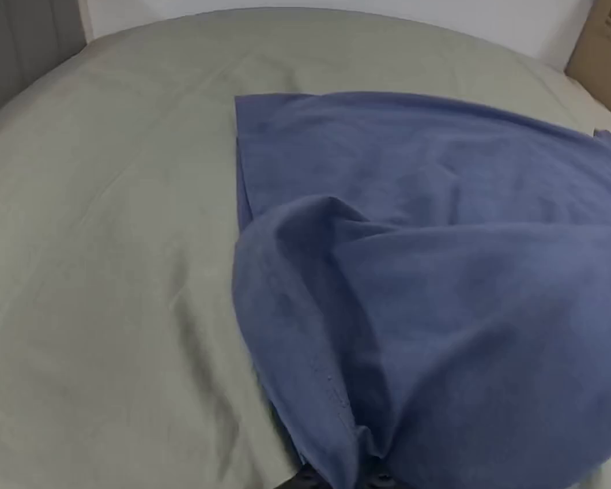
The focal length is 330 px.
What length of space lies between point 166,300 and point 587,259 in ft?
0.915

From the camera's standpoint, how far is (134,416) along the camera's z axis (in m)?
0.113

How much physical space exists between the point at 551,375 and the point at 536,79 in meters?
0.690

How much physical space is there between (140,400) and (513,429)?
173 millimetres

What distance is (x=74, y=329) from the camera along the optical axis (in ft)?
0.455

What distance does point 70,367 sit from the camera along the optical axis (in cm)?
12.5

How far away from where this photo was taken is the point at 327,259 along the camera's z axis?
0.582ft

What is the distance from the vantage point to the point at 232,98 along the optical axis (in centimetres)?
30.0

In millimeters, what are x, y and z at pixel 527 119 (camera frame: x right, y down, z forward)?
(238, -155, 300)

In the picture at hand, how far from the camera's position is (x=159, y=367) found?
0.128m

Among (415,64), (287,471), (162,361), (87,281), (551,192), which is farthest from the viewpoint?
(415,64)

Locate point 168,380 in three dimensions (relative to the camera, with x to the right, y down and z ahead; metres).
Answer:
(-0.060, 0.054, 0.124)

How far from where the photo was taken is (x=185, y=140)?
0.247m

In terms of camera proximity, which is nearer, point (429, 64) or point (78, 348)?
point (78, 348)

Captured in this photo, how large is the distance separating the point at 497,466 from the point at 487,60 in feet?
2.319

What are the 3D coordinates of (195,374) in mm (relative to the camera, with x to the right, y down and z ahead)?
(-48, 52, 126)

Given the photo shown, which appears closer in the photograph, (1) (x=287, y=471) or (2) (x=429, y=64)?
(1) (x=287, y=471)

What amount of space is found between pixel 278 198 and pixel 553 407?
0.195 m

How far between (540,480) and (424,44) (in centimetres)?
67.3

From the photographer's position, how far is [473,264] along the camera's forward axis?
177mm

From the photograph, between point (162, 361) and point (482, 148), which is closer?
point (162, 361)

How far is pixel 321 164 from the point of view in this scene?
0.734ft

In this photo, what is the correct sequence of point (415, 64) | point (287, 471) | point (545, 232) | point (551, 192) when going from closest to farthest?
point (287, 471)
point (545, 232)
point (551, 192)
point (415, 64)
